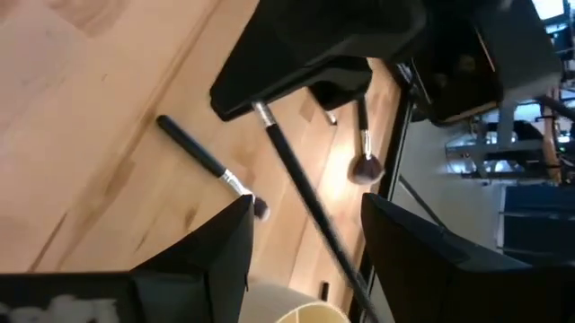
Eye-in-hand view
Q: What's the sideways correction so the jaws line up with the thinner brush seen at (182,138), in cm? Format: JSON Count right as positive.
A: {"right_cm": -9.8}
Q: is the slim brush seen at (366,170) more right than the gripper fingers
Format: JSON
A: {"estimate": true}
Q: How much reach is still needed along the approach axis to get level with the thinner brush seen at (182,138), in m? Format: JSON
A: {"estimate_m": 0.140}
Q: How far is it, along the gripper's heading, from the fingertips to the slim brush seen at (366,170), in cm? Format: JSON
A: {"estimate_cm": 30.3}
